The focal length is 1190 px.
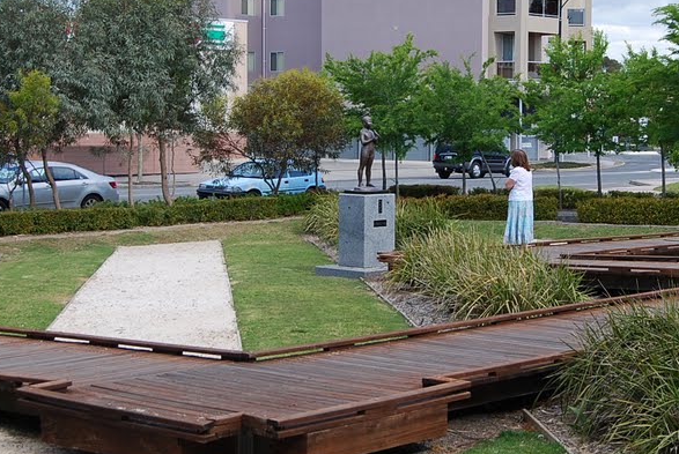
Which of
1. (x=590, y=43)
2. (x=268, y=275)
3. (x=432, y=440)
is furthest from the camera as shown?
(x=590, y=43)

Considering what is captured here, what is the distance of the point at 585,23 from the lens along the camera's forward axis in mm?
65748

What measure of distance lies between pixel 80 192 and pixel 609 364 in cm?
2375

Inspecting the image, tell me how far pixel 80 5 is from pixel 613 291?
1502 centimetres

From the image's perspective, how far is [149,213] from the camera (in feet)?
84.9

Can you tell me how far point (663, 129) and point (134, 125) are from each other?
39.4ft

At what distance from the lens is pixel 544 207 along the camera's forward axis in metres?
28.8

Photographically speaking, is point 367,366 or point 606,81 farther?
point 606,81

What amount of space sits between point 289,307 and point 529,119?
1722 centimetres

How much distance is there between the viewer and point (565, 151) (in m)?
30.2

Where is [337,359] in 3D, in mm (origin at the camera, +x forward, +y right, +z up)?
(9676, -17, -1079)

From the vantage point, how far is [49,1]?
25.0 m

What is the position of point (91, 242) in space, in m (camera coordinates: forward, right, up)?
(23.58, -4.82, -0.29)

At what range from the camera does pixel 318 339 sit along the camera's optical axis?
40.6 feet

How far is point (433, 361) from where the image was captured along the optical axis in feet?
31.2

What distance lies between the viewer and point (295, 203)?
28972 mm

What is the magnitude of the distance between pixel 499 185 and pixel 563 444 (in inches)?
1493

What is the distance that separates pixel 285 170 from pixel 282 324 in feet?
57.6

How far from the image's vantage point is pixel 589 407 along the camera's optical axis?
872cm

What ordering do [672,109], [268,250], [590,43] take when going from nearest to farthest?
[268,250], [672,109], [590,43]

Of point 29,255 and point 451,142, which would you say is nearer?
point 29,255

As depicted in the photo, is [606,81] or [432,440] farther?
[606,81]

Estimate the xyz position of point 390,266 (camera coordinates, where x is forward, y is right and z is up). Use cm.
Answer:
(1723, 74, -57)
